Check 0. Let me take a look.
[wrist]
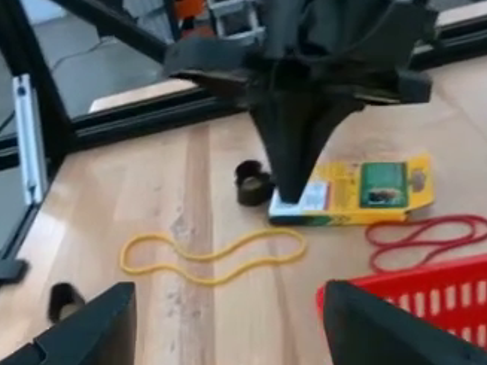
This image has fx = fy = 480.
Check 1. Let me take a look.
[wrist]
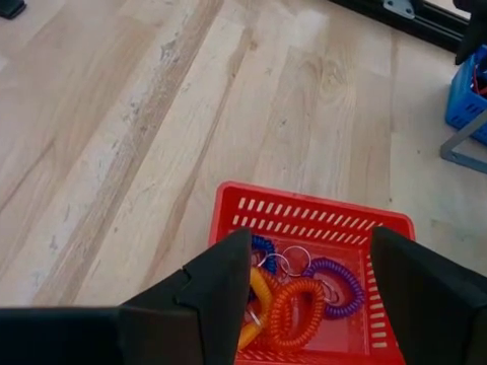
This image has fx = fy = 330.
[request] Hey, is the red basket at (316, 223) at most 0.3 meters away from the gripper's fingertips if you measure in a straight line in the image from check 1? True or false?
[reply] true
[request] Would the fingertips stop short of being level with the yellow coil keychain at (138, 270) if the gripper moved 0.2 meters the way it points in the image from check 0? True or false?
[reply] true
